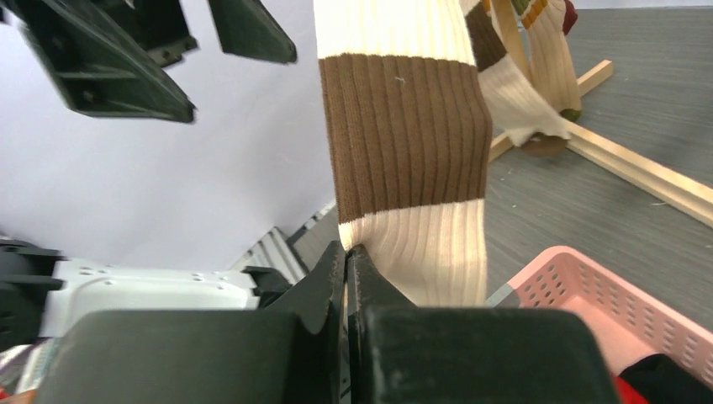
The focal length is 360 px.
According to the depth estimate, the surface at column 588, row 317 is 0.363 m from the camera.
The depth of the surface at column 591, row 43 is 0.611 m.
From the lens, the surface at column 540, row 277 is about 0.347 m away.
